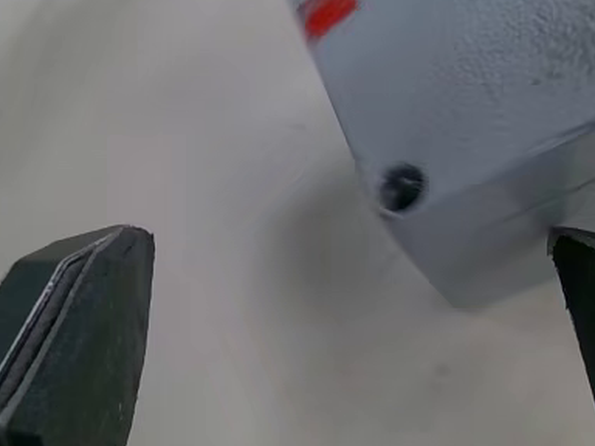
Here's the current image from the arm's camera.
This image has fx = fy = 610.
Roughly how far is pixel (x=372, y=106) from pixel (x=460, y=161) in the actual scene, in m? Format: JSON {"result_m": 0.019}
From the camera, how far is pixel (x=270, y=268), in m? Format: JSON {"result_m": 0.162}
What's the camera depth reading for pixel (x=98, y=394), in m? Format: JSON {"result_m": 0.071}
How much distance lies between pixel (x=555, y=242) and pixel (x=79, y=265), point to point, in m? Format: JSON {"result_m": 0.077}
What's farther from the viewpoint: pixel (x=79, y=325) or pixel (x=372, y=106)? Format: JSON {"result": "pixel (x=372, y=106)"}
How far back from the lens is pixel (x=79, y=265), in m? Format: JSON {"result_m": 0.074}
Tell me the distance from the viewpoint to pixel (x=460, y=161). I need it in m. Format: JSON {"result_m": 0.089}
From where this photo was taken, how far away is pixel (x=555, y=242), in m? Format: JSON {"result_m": 0.105}
